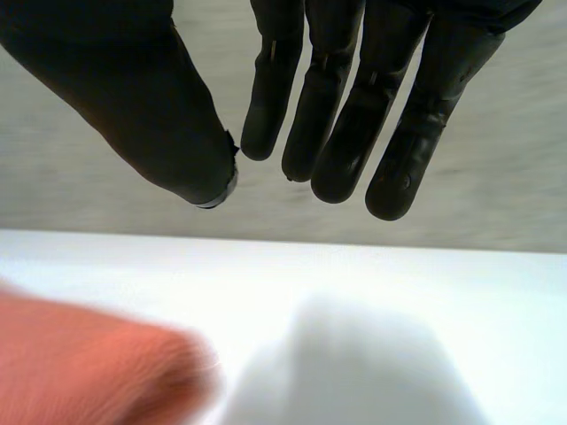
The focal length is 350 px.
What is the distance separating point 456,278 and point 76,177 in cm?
55.7

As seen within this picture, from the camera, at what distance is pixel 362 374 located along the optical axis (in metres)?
0.19

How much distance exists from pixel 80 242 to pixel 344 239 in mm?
374

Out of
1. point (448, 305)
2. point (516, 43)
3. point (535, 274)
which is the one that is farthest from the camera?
point (516, 43)

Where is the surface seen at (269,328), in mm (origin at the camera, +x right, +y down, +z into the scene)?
(-7, 81, 236)

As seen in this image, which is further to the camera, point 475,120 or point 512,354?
point 475,120

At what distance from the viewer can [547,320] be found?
0.25 m

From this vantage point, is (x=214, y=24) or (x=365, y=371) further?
(x=214, y=24)

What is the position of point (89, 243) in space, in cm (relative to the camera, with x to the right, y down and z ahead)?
(-26.1, 4.7, 47.3)

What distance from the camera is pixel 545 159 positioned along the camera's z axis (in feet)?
1.49

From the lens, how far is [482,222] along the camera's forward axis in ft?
1.56

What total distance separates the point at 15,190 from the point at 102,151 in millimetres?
175

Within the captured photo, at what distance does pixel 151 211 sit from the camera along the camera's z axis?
544 millimetres

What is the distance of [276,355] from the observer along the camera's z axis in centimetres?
20.5

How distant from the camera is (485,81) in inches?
17.80

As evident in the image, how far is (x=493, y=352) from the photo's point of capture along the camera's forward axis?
21.0cm

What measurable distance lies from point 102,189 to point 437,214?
50.6 centimetres
